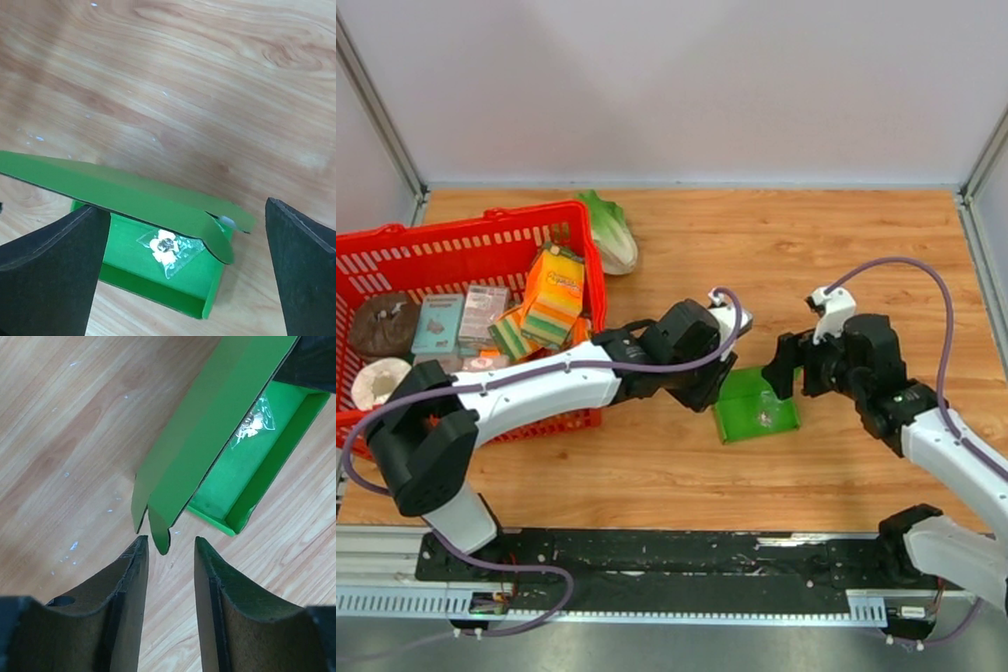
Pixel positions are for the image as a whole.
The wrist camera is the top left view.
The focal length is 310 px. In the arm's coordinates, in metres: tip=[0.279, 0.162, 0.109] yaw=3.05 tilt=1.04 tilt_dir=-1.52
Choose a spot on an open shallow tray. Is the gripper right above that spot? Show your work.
Open shallow tray: pixel (137, 271)
Where the gripper would land: (197, 209)
Offset right in the image: about -0.061 m
Offset up in the image: about -0.049 m
Image right, in the arm's axes = (cos(yaw), sin(yaw)) = (cos(3.05), sin(3.05)) = (-0.996, 0.091)
Image up, in the arm's axes = (-sin(yaw), cos(yaw)) = (-0.091, -0.996)
Move = offset right * image right + offset up * image up = -0.061 * (-0.996, 0.091) + (-0.049) * (-0.091, -0.996) = (0.065, 0.043) m
New position = tip + move = (0.279, 0.162) + (0.065, 0.043) = (0.344, 0.205) m
Length of the move = sqrt(0.065^2 + 0.043^2) = 0.078 m
Lined up (within 0.02 m)? 0.078 >= 0.02, so no
